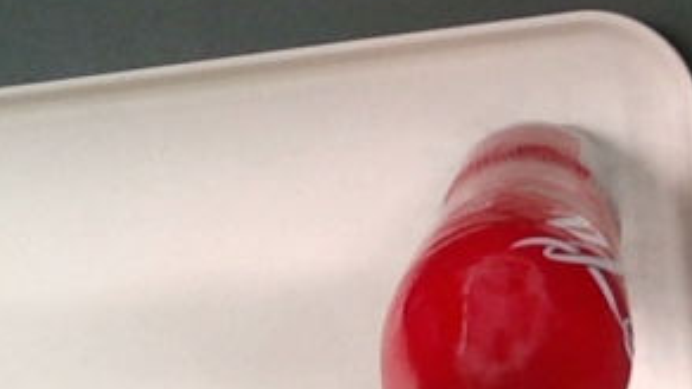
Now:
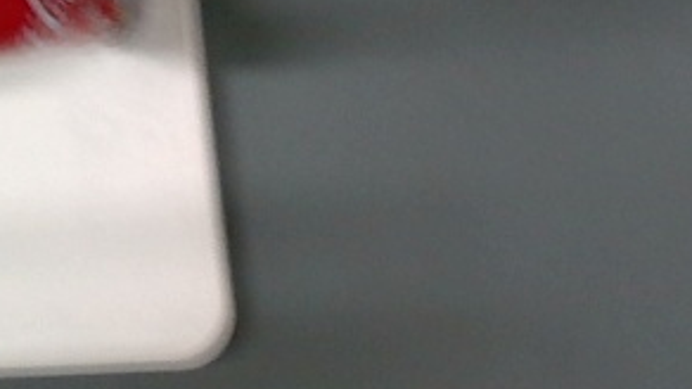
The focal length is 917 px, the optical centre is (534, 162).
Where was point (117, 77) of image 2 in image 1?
hidden
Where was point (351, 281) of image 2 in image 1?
out of view
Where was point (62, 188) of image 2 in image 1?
out of view
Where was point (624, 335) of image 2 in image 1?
out of view
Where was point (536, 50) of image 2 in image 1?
out of view
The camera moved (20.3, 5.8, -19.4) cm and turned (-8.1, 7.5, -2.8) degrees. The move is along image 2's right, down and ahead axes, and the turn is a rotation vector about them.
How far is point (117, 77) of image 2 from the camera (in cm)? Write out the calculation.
In image 1: hidden, so can't triangulate
Depth by eye ~ 49.9 cm
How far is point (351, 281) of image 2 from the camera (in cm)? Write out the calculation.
In image 1: out of view, so can't triangulate
Depth by eye ~ 52.0 cm
